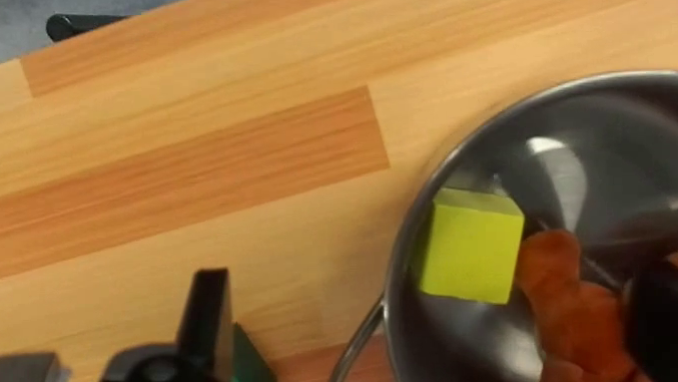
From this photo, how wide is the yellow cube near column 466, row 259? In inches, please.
1.2 inches
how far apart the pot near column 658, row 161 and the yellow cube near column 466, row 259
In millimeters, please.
75 millimeters
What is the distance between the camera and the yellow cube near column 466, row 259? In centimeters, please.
24.2 centimeters
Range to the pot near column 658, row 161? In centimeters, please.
25.0 centimeters
